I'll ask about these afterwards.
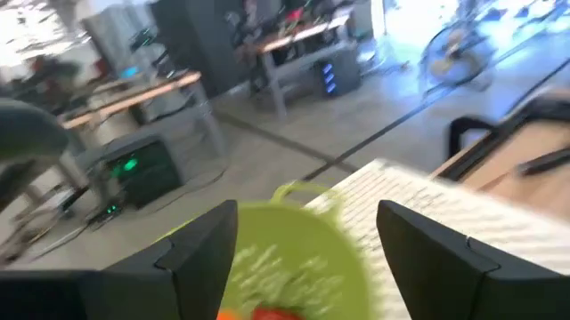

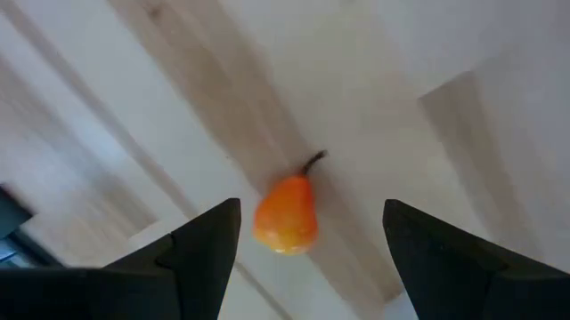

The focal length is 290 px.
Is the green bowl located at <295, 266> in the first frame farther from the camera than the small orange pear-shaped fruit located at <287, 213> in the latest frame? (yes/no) yes
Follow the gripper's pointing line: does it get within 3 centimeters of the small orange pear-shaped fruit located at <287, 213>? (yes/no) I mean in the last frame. yes
